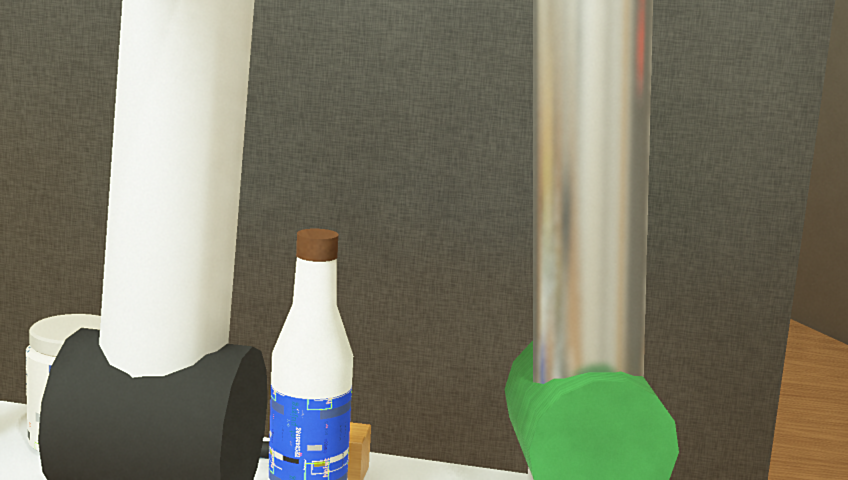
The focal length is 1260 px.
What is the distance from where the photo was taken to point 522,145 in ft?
4.50

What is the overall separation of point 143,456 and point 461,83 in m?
0.81

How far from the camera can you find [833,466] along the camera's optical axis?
10.063 ft

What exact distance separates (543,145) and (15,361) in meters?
0.97

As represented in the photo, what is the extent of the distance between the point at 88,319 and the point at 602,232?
0.49 metres

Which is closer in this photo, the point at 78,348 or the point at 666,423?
the point at 78,348

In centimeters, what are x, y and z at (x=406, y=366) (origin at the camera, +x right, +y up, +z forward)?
(-2.0, -14.7, 146.1)

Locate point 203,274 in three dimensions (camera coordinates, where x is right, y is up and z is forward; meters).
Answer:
(-0.112, -0.018, 0.643)

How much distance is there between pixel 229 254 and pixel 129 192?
6.1 centimetres

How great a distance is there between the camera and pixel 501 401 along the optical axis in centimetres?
144.9

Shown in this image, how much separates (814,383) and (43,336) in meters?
2.98

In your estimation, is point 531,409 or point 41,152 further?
point 41,152

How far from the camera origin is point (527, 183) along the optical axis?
1.38m

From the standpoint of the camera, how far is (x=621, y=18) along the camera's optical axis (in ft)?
2.54

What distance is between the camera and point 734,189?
4.397 feet

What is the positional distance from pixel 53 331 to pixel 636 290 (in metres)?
0.50

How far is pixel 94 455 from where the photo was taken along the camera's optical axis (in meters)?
0.64

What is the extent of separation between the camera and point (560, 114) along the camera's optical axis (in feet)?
2.62

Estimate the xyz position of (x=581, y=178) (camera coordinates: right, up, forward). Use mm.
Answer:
(100, 39, 802)

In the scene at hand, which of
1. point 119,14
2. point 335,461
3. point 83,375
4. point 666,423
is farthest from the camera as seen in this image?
point 119,14

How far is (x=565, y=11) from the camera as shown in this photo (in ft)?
2.55

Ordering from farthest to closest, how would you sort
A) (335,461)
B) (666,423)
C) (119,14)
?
(119,14) → (335,461) → (666,423)

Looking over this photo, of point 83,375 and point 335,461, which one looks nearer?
point 83,375
